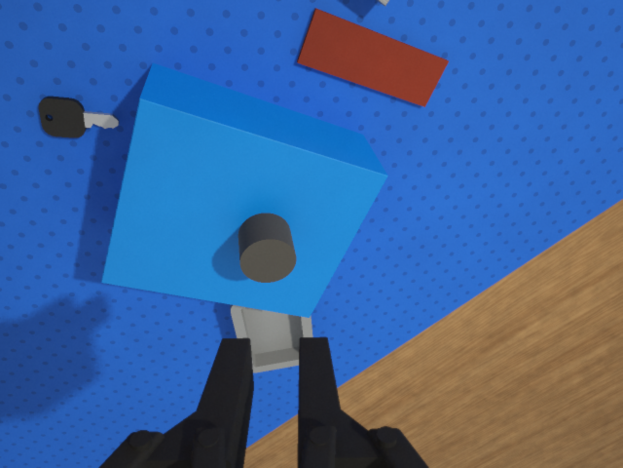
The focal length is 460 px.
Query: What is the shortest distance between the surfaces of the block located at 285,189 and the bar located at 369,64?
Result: Approximately 0.028 meters.
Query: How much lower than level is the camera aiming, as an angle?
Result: Approximately 52°.
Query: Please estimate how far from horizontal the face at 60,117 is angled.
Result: Approximately 0°.
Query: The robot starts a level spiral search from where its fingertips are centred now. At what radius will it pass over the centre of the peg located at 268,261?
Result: Approximately 0.042 meters.
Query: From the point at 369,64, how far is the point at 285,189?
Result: Approximately 0.091 meters.
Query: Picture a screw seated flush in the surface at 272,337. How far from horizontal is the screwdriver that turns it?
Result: Approximately 90°.
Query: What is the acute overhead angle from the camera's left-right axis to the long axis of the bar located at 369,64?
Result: Approximately 21°.
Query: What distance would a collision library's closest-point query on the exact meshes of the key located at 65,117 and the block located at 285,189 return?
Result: Approximately 0.011 meters.
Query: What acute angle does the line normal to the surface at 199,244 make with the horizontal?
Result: Approximately 90°.
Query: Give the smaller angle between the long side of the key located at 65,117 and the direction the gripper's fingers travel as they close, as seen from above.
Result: Approximately 10°.
